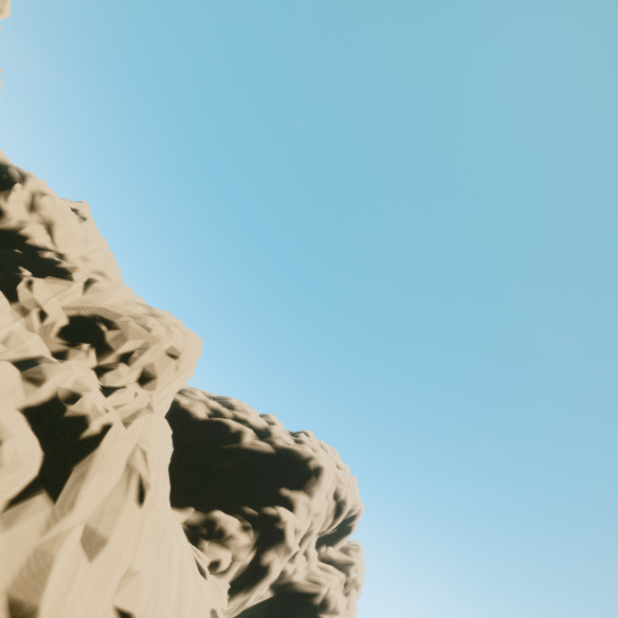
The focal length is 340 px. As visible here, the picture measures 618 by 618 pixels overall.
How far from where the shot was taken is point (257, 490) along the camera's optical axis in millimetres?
26720

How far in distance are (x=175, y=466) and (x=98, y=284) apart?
1427cm

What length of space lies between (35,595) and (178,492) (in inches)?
706

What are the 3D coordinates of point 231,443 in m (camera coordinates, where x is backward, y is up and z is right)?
(-27.78, -11.20, -6.53)

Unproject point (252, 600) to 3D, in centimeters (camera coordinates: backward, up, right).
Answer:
(-2522, -2209, -436)

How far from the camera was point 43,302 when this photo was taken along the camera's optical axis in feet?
53.5

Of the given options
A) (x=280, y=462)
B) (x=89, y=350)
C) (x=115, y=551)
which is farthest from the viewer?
(x=280, y=462)

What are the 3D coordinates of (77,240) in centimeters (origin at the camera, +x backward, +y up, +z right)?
(-2546, 519, -1765)

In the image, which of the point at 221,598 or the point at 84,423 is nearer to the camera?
the point at 84,423

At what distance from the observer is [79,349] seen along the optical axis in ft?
51.7

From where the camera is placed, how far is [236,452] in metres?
27.5

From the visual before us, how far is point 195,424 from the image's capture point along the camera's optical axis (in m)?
28.1

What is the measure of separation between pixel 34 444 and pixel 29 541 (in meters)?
2.81

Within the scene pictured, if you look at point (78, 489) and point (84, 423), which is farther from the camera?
point (84, 423)

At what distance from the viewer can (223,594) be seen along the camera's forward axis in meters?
19.8

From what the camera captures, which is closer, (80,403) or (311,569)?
(80,403)

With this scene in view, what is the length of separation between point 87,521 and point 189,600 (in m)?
5.62

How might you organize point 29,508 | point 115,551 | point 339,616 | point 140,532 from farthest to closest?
point 339,616, point 140,532, point 115,551, point 29,508

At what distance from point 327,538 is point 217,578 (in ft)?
62.1

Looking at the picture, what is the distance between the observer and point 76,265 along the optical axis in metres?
21.0

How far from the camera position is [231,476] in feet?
85.9

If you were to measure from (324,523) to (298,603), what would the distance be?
6.48 m

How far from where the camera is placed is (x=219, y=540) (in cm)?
2200
